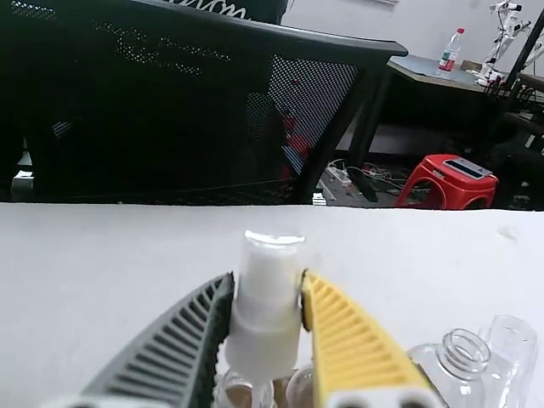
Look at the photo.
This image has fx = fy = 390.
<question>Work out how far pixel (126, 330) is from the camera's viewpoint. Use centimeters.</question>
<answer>24.6 cm</answer>
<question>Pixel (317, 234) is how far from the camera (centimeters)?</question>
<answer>34.1 cm</answer>
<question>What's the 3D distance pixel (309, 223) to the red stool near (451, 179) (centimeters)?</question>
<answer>139.4 cm</answer>
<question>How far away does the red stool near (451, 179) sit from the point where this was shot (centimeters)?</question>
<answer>154.8 cm</answer>
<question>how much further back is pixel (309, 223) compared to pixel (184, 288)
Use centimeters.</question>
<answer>7.3 cm</answer>
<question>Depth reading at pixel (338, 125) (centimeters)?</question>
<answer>49.7 cm</answer>
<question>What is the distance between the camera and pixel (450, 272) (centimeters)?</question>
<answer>35.1 cm</answer>
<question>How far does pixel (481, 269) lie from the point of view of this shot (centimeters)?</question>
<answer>36.9 cm</answer>
